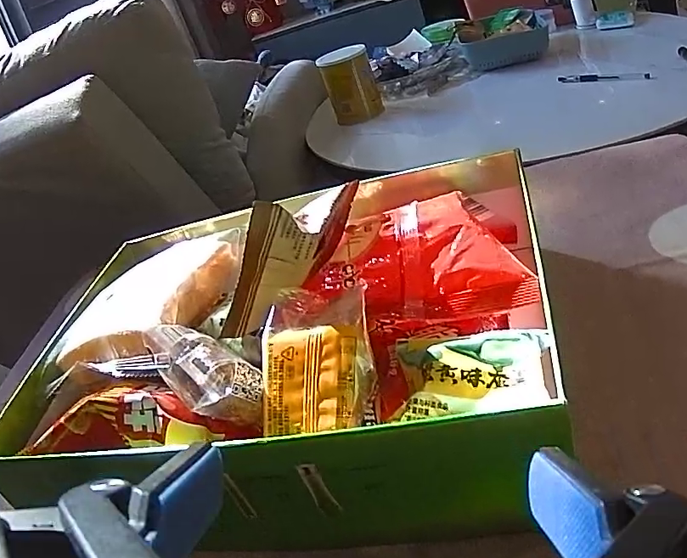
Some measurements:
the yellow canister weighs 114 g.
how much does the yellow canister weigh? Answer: it weighs 114 g.
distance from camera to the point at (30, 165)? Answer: 0.561 m
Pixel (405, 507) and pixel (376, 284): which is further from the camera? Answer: Pixel (376, 284)
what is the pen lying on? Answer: the pen is lying on the white table.
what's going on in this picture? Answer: a gripper with blue pads is in front of a green box full of packaged snacks, with a grey couch and a white table in the background.
